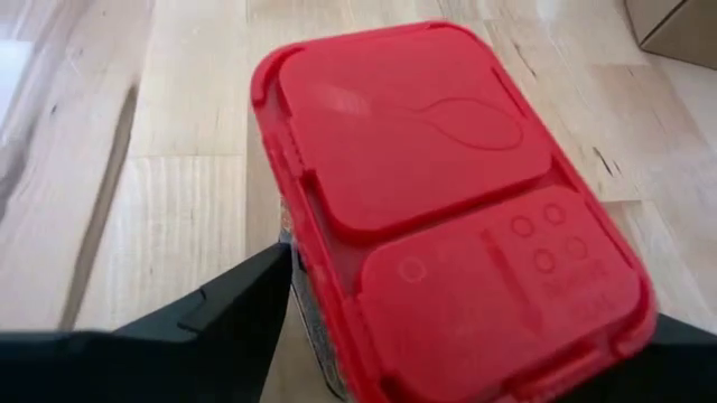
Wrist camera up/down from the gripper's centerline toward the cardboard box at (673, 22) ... up
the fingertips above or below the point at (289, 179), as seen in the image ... below
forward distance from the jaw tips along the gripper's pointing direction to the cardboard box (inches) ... 4.7
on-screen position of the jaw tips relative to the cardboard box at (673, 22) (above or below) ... below
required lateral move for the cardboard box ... right
